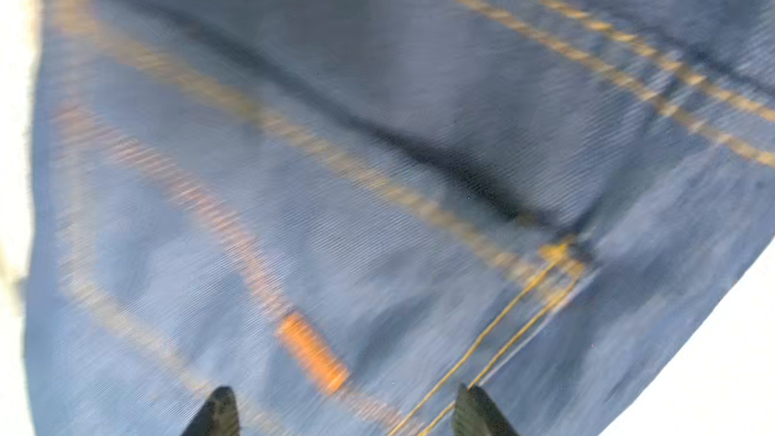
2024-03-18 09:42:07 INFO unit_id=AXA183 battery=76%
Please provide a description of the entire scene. A piece of blue denim with a stitched pocket fills most of the view, with yellow-orange seams and a short, bright orange patch of stitching. The background at the edges is white or pale, and parts of the image are blurred. Two dark gripper tips are visible at the bottom edge.
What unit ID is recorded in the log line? AXA183
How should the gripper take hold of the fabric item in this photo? Pinch a fold gently and lift slowly.
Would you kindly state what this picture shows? The picture shows a close view of blue denim with a pocket and yellow-orange stitching, with two dark gripper tips at the bottom.
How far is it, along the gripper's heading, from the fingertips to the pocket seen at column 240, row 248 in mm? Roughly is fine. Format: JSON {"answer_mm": 72}
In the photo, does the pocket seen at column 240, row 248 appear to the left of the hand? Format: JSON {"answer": true}
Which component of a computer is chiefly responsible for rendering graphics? The graphics processing unit (GPU).
